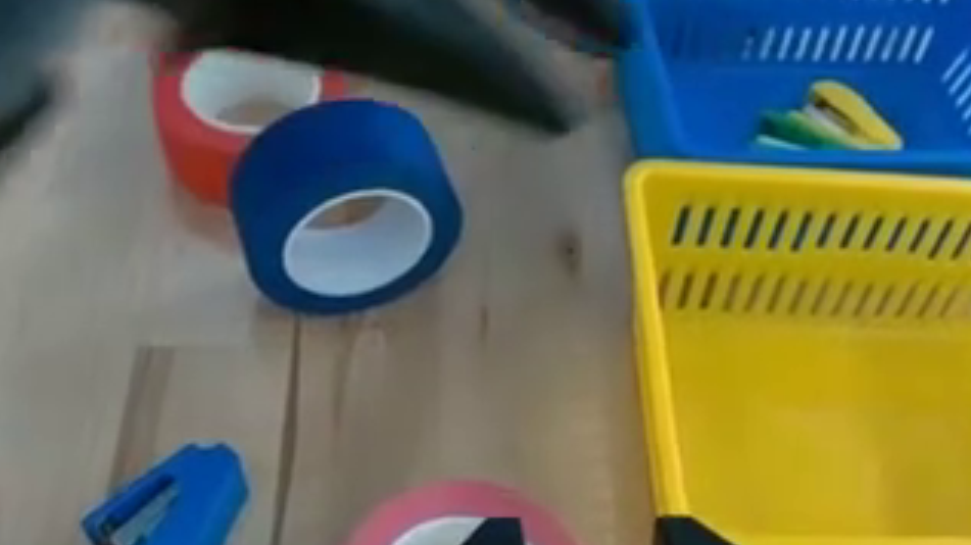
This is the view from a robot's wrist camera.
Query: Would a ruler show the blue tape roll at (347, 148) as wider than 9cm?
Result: No.
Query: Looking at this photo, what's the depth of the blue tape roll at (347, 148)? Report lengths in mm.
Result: 255mm.
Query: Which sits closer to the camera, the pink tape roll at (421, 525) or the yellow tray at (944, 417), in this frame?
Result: The pink tape roll.
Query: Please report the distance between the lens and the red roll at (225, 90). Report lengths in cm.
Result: 32cm.
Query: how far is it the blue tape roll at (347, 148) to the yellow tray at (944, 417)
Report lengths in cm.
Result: 19cm.
